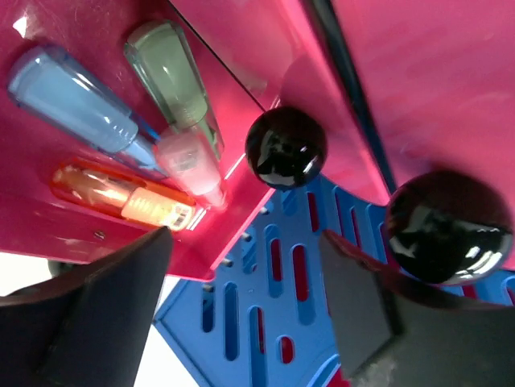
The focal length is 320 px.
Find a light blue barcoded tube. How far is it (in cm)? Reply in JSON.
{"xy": [51, 85], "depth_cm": 10.4}
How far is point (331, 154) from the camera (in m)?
0.13
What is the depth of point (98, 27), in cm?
12.3
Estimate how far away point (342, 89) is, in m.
0.08
